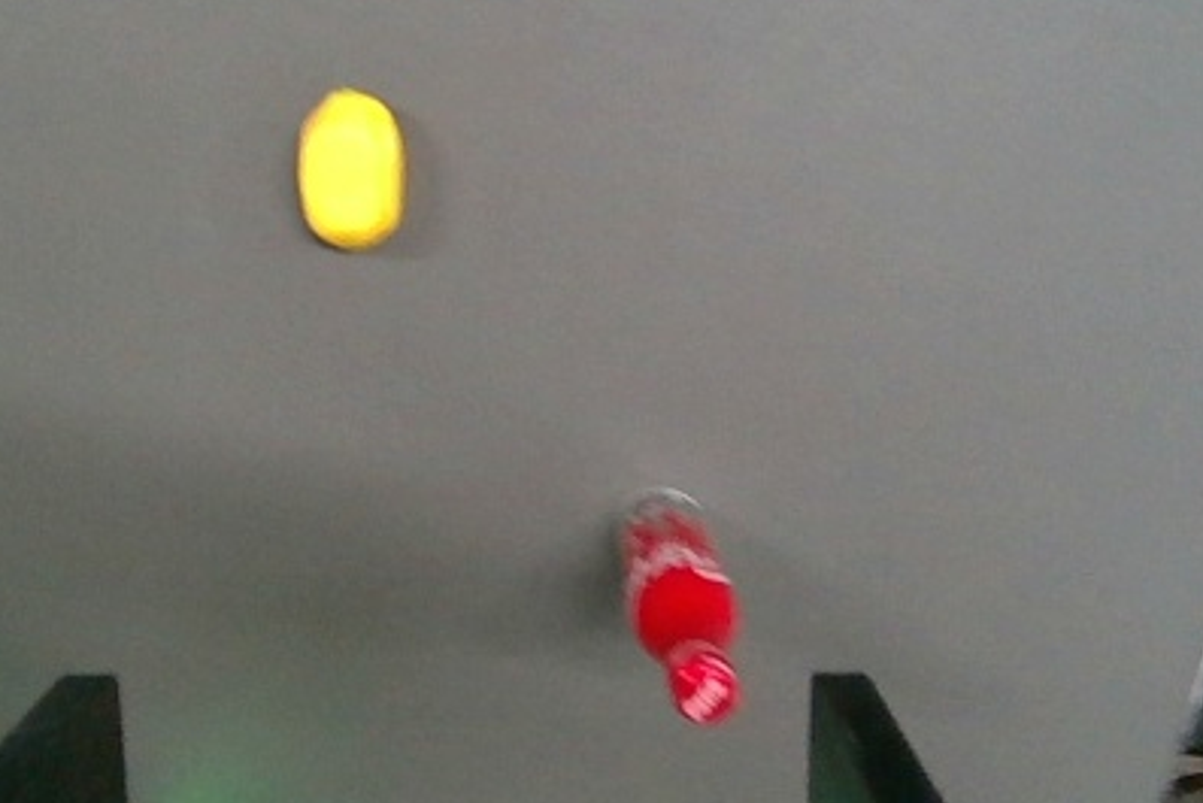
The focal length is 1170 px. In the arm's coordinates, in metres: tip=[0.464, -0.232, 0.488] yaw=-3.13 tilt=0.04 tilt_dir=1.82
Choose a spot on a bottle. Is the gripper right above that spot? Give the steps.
Bottle: pixel (677, 583)
Spot straight below the gripper: (504, 242)
Offset right in the picture ≈ 0.080 m
Offset up in the picture ≈ -0.149 m
Picture right, in the arm's axes = (cos(yaw), sin(yaw)) = (cos(-3.13), sin(-3.13)) = (-1.000, -0.012)
Picture up, in the arm's axes = (-sin(yaw), cos(yaw)) = (0.012, -1.000)
Move = offset right * picture right + offset up * picture up = 0.080 * (-1.000, -0.012) + (-0.149) * (0.012, -1.000) = (-0.082, 0.148) m
Goal = tip + move = (0.464, -0.232) + (-0.082, 0.148) = (0.382, -0.084) m
Distance to move = sqrt((-0.082)^2 + 0.148^2) = 0.169 m
Lined up (within 0.02 m)? 0.169 >= 0.02, so no
